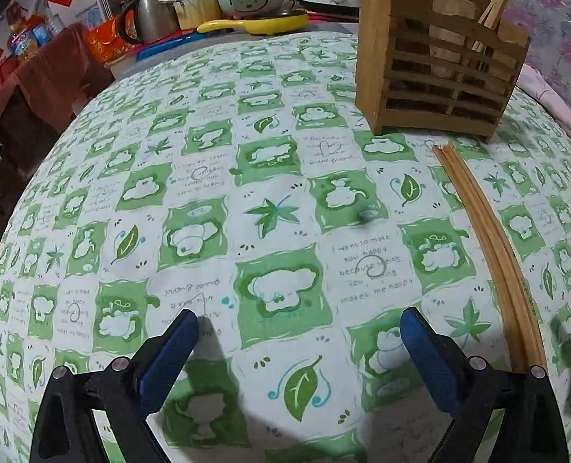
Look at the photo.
<question>How far off is point [339, 342] from whoever took this picture, in inches?</question>
<answer>4.1 inches</answer>
<question>Estimate the real-world distance between the holder @ [437, 65] and the chopsticks @ [491, 241]. In inches, please.</question>
<answer>5.2 inches</answer>
<question>Say the depth of point [192, 203]. In inches, please.</question>
<answer>6.1 inches</answer>
<question>Which is further off, the chopsticks @ [491, 241] or point [404, 162]?</question>
<answer>point [404, 162]</answer>
